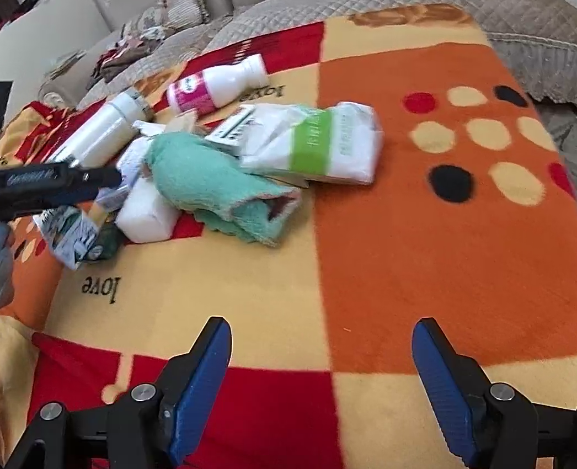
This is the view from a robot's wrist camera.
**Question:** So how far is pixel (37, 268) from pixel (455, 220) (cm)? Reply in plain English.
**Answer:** In the real scene, pixel (37, 268) and pixel (455, 220) are separated by 41.7 cm, point to point.

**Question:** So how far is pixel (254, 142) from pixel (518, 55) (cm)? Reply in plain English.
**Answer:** In the real scene, pixel (254, 142) and pixel (518, 55) are separated by 98.2 cm, point to point.

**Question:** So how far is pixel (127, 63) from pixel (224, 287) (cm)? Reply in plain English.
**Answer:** In the real scene, pixel (127, 63) and pixel (224, 287) are separated by 152.1 cm, point to point.

